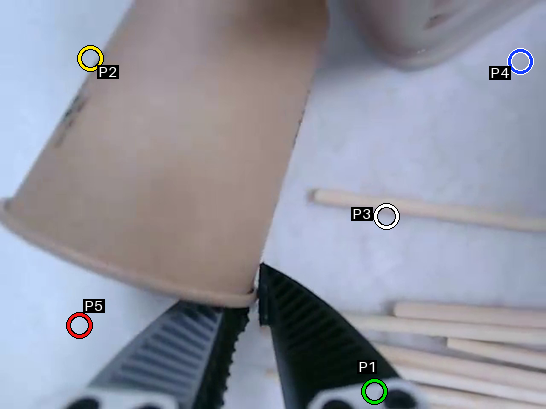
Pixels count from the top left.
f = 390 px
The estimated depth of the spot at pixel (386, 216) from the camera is 12.8 cm.
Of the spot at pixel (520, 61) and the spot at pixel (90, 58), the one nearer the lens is the spot at pixel (520, 61).
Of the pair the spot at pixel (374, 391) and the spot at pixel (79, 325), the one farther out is the spot at pixel (79, 325).
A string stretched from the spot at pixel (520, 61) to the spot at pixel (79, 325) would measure 18.4 cm.
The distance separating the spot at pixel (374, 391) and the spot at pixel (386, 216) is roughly 5.3 cm.
